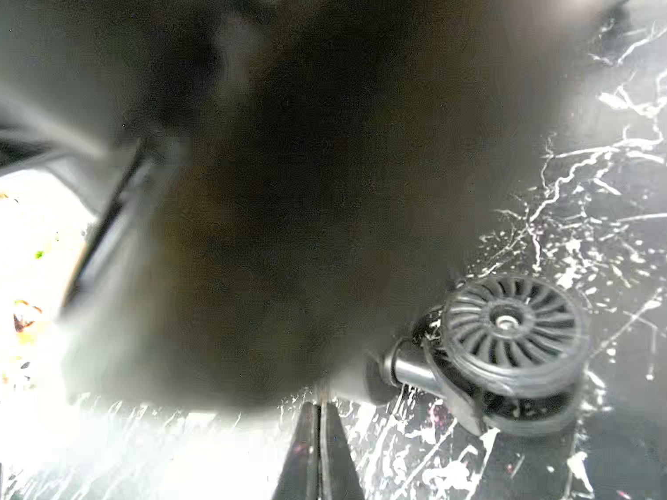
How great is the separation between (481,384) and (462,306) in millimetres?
29

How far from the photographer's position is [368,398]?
148mm

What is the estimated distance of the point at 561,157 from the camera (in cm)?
21.0

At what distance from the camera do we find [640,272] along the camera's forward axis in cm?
14.8

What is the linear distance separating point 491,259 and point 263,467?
186 millimetres

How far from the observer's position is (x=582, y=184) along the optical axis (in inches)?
7.48

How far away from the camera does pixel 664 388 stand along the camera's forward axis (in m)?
0.121

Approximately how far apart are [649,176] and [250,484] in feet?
0.937

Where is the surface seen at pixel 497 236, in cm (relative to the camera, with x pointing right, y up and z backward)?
(10.6, 0.8, -19.8)

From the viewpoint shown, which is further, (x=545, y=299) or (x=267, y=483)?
(x=267, y=483)

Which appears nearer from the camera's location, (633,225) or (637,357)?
(637,357)

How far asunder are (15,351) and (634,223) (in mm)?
820

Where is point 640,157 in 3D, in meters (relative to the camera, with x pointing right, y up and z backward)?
(0.180, 0.051, -0.182)

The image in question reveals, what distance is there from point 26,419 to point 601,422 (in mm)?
617

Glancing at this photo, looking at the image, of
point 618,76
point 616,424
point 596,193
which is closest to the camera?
point 616,424

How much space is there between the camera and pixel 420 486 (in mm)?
138

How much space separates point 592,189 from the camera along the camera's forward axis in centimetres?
18.5

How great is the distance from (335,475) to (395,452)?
0.343 feet

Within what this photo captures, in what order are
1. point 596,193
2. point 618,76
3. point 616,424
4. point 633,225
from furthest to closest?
point 618,76 > point 596,193 > point 633,225 > point 616,424

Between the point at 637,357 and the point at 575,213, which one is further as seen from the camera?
the point at 575,213

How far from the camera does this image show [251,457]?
18.9 cm

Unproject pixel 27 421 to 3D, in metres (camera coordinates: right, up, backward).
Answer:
(-0.422, -0.220, -0.388)

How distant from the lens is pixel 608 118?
21.0 centimetres
